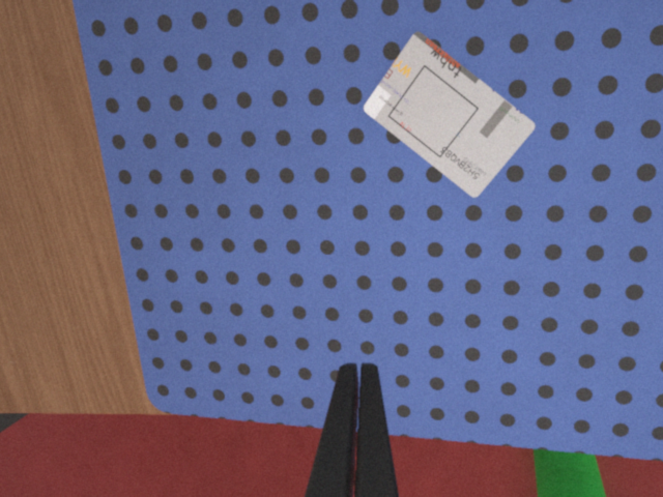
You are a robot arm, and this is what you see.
**Is it point (372, 137) or point (240, 188) that's closer to the gripper fingers?**
point (372, 137)

**Tell me whether the card is left or right of the end effector.**
right

